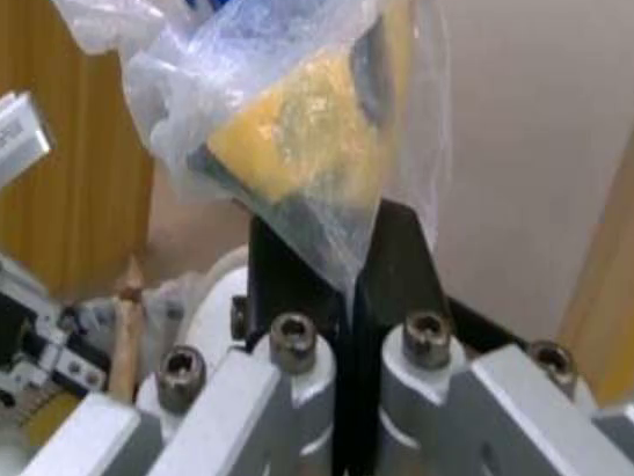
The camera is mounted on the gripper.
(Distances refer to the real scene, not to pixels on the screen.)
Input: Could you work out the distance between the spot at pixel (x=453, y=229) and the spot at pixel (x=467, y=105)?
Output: 17.0 cm
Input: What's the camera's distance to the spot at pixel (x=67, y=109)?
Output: 75.1 cm
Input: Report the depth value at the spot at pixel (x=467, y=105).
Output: 97.5 cm
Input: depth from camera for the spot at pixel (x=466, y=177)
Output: 100.4 cm
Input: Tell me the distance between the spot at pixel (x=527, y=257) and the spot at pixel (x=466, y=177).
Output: 14.3 cm
